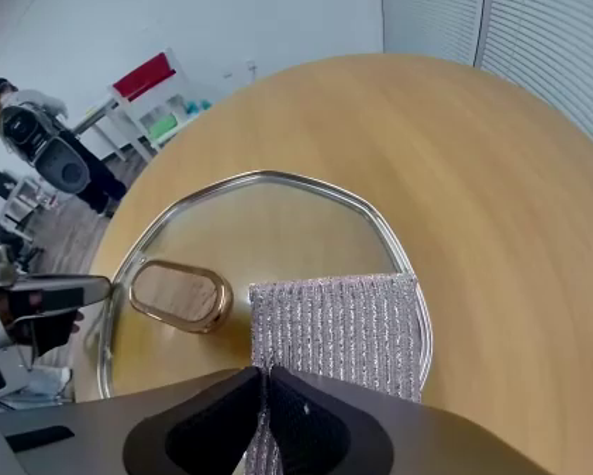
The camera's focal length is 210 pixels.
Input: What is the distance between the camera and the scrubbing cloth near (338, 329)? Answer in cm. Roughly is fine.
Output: 11 cm
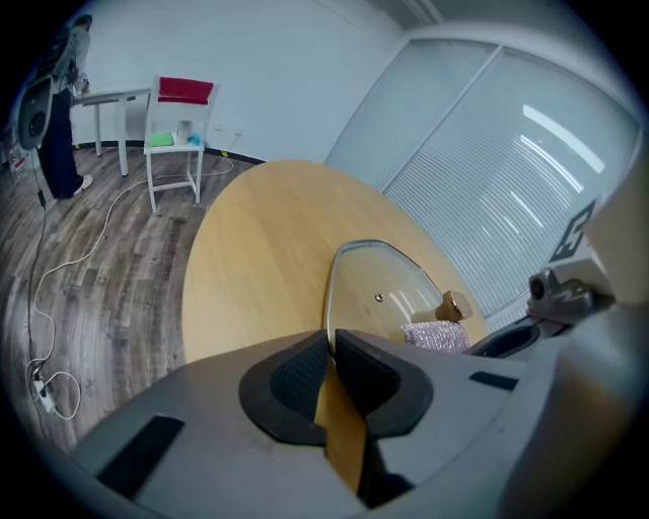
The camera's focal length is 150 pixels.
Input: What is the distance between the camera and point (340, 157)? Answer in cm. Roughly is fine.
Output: 154 cm
